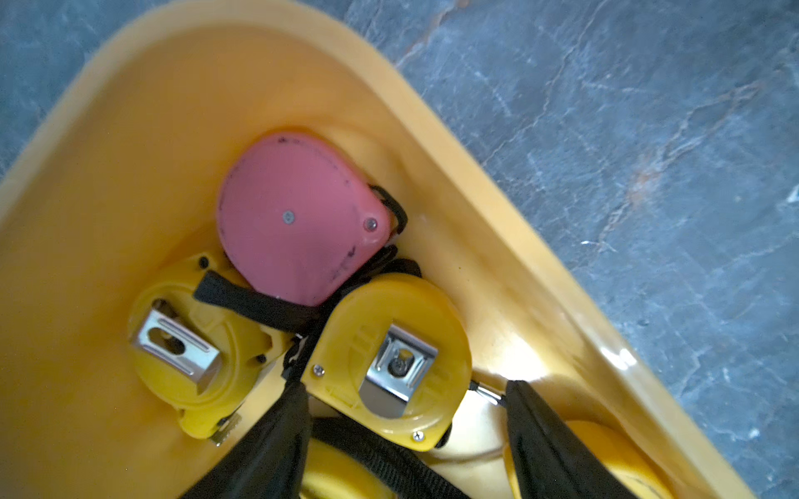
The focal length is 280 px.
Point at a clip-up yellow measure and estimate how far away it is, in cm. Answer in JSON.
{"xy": [389, 364], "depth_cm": 9.7}
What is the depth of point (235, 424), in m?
0.13
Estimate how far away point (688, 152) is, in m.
0.11
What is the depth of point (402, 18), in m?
0.11
